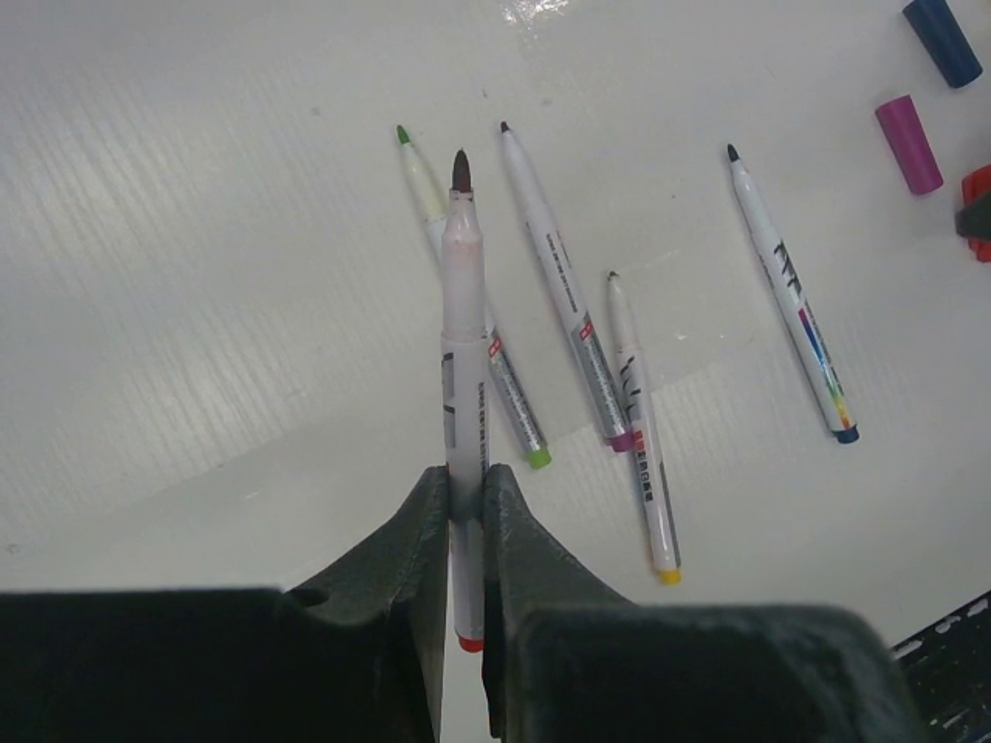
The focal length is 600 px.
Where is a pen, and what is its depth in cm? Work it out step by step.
Position in the image: (765, 239)
Endpoints: (729, 146), (850, 441)
Size in the image = √((850 - 729)² + (441 - 146)²) = 319 px
Real size ≈ 13.3 cm
Depth = focal length × real size / size in the image = 600 × 13.3 / 319 = 25.0 cm
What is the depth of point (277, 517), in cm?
22.3
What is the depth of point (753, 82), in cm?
23.7
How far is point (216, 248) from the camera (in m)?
0.208
